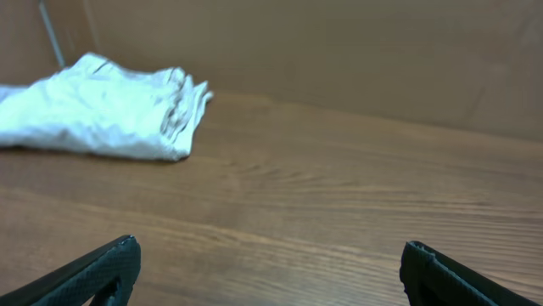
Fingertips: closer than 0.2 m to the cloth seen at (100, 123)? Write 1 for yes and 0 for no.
0
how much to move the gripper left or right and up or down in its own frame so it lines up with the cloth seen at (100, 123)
left: 0.215 m / down: 0.044 m
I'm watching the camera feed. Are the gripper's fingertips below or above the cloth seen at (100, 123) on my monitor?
below
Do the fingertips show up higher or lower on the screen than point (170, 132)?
lower
